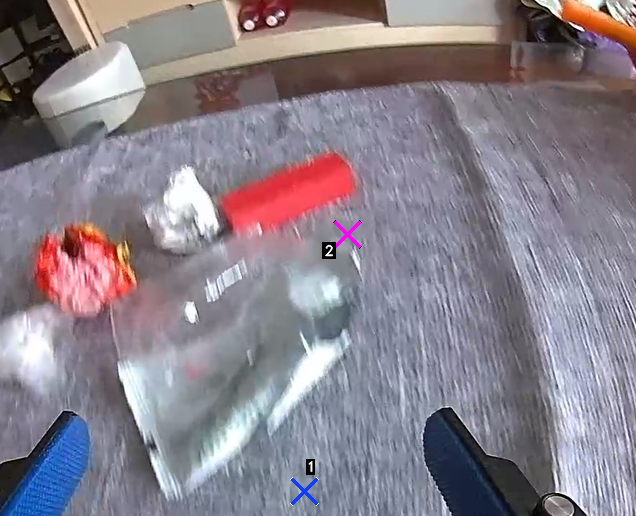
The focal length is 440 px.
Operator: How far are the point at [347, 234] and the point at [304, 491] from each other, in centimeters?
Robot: 14.0
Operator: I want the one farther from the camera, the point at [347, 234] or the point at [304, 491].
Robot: point at [347, 234]
